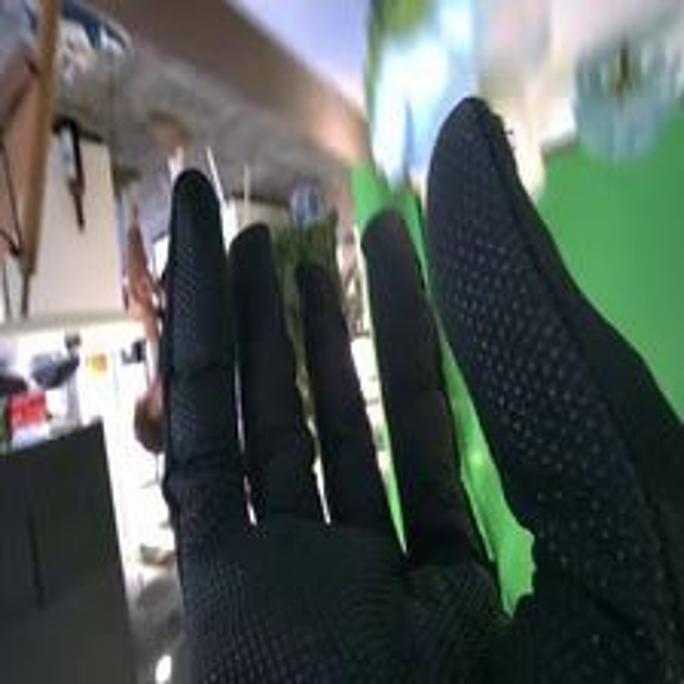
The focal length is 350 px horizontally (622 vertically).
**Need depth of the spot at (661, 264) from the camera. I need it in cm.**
Close to 93.5 centimeters.

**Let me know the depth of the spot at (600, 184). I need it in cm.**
It's 99.1 centimeters away.

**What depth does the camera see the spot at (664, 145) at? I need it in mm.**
The camera is 912 millimeters from the spot at (664, 145).

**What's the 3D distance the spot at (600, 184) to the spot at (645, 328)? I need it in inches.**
Estimated: 10.2 inches.

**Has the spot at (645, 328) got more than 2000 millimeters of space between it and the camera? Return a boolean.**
False

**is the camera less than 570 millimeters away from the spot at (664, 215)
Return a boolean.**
False

